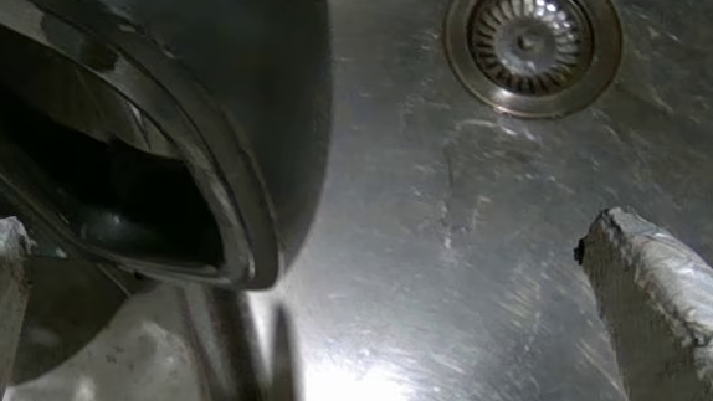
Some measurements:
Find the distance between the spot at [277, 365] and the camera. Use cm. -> The spot at [277, 365] is at a depth of 49.8 centimetres.
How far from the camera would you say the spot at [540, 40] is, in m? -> From the lens, the spot at [540, 40] is about 0.595 metres away.
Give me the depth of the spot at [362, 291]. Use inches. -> The z-distance from the camera to the spot at [362, 291] is 20.5 inches.
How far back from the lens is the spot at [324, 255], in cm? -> The range from the camera to the spot at [324, 255] is 52.4 centimetres.
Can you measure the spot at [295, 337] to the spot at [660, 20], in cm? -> distance from the spot at [295, 337] to the spot at [660, 20] is roughly 33.3 centimetres
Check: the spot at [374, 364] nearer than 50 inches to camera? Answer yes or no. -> yes
